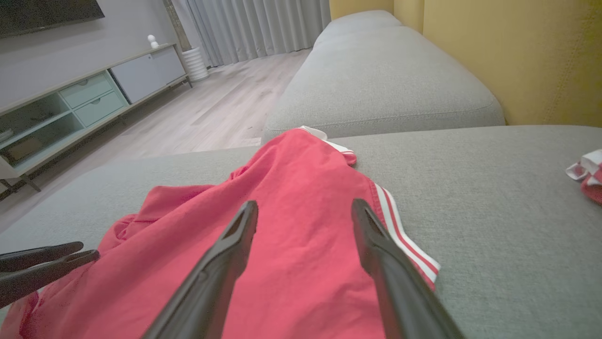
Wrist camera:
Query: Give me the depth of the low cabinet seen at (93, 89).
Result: I'd estimate 1755 millimetres.
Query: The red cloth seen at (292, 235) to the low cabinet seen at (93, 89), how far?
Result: Just about 2379 millimetres.
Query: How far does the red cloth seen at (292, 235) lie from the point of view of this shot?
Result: That's 225 millimetres.
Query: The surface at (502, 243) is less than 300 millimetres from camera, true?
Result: yes
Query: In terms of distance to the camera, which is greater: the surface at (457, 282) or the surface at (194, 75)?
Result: It's the surface at (194, 75).
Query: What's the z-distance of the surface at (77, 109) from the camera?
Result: Roughly 1649 millimetres from the viewpoint.
